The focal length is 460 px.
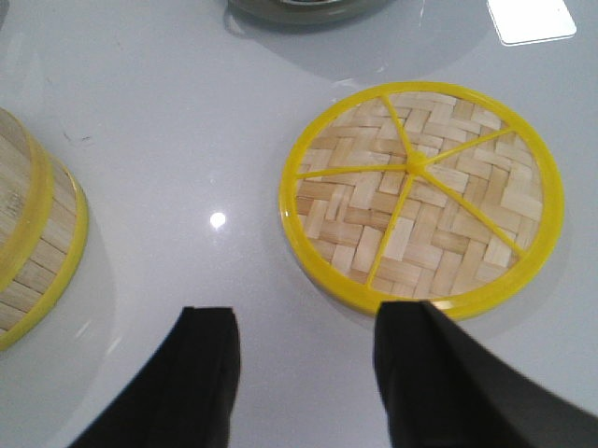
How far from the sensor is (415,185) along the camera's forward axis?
1.152 feet

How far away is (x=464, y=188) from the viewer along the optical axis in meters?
0.348

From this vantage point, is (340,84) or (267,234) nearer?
(267,234)

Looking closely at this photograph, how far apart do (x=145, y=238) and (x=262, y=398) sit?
0.171 m

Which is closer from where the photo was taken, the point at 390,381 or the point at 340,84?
the point at 390,381

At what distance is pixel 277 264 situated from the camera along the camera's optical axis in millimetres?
378

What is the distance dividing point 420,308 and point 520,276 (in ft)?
0.835

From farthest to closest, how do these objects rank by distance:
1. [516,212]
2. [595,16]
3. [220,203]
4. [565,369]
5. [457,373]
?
1. [595,16]
2. [220,203]
3. [516,212]
4. [565,369]
5. [457,373]

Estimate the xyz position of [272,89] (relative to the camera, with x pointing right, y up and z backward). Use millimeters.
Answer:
(-24, 127, -470)

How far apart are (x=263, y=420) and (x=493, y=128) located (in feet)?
0.948

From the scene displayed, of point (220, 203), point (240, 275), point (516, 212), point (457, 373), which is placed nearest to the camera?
point (457, 373)

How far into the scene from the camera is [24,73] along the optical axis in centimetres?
53.0

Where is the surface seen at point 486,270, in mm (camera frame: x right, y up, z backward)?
(135, -41, -328)

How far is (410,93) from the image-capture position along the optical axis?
41.3cm

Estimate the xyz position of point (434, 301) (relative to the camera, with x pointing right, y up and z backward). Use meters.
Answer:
(0.097, -0.062, -0.324)

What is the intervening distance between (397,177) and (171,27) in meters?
0.341

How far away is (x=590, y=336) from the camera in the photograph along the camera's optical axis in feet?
1.055

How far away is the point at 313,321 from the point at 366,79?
9.74 inches

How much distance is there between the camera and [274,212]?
40.2 cm

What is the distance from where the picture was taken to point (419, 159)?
0.354 meters

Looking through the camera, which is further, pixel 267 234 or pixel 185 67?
pixel 185 67

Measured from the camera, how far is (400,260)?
335mm

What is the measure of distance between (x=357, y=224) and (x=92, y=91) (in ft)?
1.101
